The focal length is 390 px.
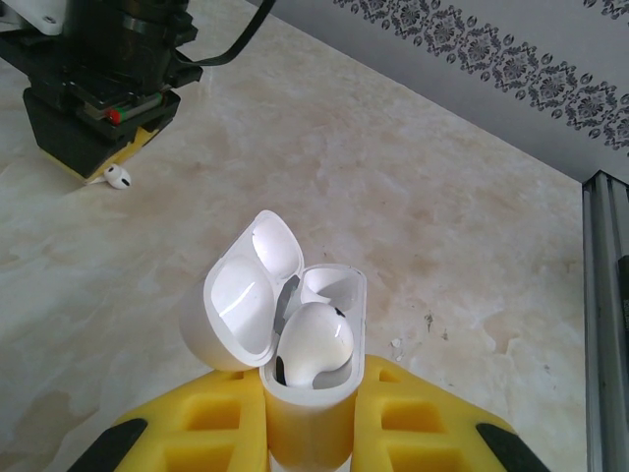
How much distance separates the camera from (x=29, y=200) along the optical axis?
26.5 centimetres

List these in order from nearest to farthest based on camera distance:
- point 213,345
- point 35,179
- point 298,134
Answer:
point 213,345 → point 35,179 → point 298,134

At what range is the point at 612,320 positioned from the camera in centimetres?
36.3

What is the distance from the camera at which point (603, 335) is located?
34.9cm

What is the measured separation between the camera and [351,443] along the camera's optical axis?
0.253 feet

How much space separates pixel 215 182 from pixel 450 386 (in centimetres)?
24.0

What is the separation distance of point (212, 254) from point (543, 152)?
1.874ft

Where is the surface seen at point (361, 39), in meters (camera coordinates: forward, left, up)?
(0.653, -0.091, 0.339)

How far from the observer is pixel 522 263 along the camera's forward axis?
378 mm

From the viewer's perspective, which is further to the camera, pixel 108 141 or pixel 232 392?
pixel 108 141

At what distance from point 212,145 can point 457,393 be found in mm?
289

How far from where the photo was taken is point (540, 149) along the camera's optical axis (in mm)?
609

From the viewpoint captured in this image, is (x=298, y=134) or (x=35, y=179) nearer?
(x=35, y=179)

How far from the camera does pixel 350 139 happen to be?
43.9 centimetres

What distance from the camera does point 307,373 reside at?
7.6 centimetres

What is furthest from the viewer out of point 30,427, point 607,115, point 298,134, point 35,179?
point 607,115

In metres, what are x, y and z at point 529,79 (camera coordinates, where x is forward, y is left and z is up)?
(0.566, -0.328, 0.237)

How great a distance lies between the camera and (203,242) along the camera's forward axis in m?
0.284

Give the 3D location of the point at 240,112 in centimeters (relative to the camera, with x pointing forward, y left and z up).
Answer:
(41.1, 7.2, 13.5)

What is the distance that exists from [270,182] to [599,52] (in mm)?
496

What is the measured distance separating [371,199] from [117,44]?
0.808 feet

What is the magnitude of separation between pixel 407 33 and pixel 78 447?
66.5cm

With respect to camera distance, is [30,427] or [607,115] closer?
[30,427]
